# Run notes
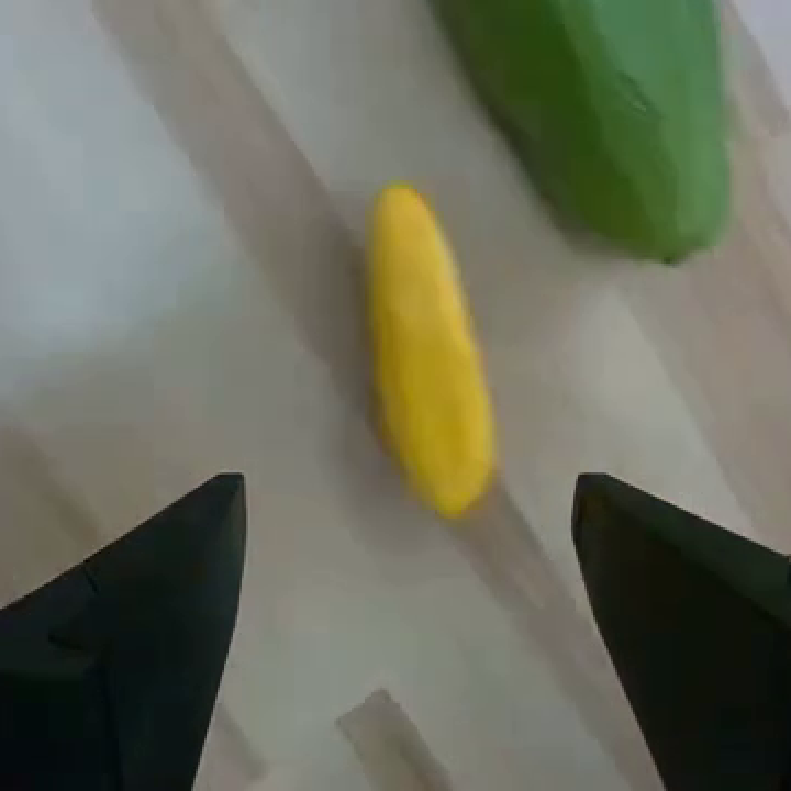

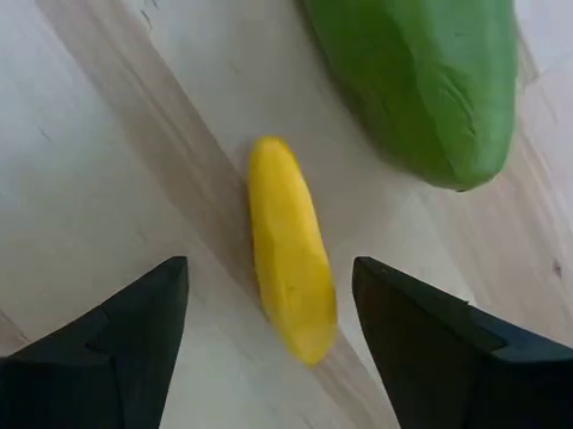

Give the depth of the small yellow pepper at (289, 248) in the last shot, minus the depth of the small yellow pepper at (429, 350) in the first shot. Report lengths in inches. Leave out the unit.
-1.3

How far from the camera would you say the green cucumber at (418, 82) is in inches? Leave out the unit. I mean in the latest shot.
3.3

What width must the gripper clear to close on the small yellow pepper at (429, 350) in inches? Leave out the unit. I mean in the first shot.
0.8

